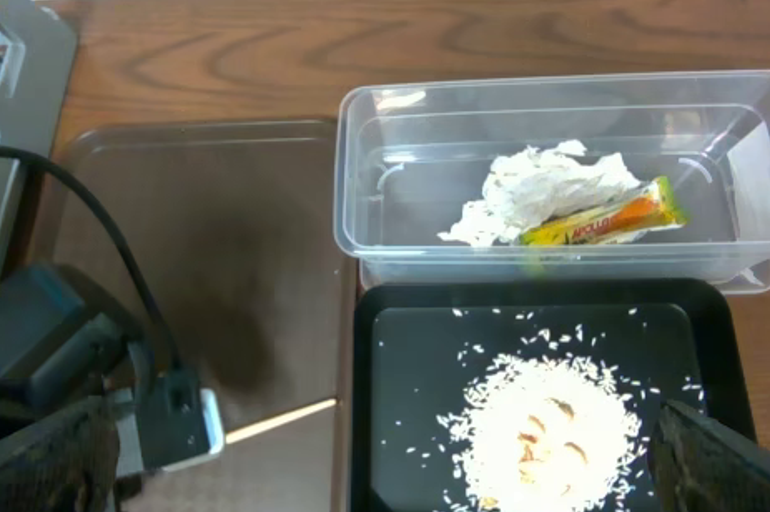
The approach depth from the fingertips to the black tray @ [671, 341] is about 11 inches.
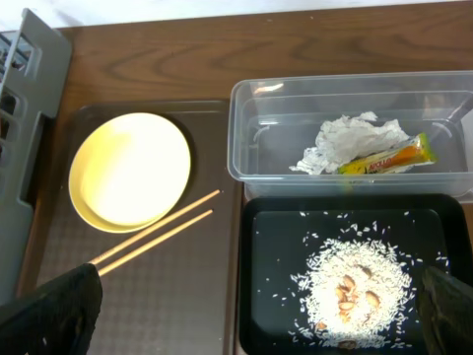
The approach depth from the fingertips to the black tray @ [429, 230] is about 11 inches.
